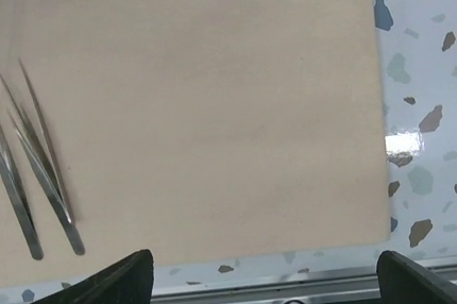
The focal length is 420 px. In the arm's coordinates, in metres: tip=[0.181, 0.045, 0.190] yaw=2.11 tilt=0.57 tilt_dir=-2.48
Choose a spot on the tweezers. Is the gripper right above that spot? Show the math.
Tweezers: pixel (9, 171)
Going straight down, the gripper lands at: (286, 161)
Offset right in the image ≈ -0.226 m
Offset up in the image ≈ -0.010 m
Image right, in the arm's axes = (cos(yaw), sin(yaw)) = (cos(2.11), sin(2.11)) = (-0.513, 0.858)
Image up, in the arm's axes = (-sin(yaw), cos(yaw)) = (-0.858, -0.513)
Move = offset right × image right + offset up × image up = -0.226 × (-0.513, 0.858) + (-0.010) × (-0.858, -0.513) = (0.125, -0.189) m
New position = tip + move = (0.181, 0.045) + (0.125, -0.189) = (0.306, -0.144) m
Distance to move = √(0.125² + (-0.189)²) = 0.227 m
Lined up (within 0.02 m)? 0.227 ≥ 0.02, so no
